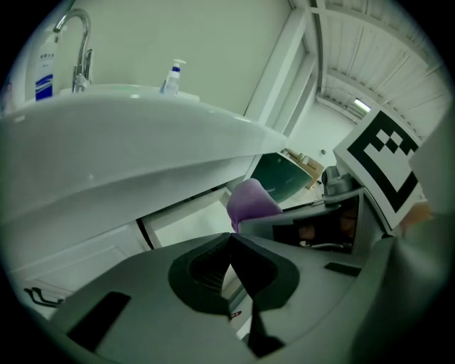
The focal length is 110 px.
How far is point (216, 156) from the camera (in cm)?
9.9
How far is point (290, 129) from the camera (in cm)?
228.1
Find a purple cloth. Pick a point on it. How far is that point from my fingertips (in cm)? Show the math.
Where the fingertips would meet: pixel (235, 230), depth: about 11.0 cm
Purple cloth: pixel (250, 201), depth: about 14.7 cm
Forward = object depth - fingertip depth = 14.7 - 11.0 = 3.7 cm
Right of the fingertips: about 2.3 cm
Down from the fingertips: about -2.4 cm
Straight-line distance = sqrt(forward^2 + right^2 + down^2) = sqrt(3.7^2 + 2.3^2 + (-2.4)^2) = 5.0 cm
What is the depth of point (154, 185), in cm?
10.6
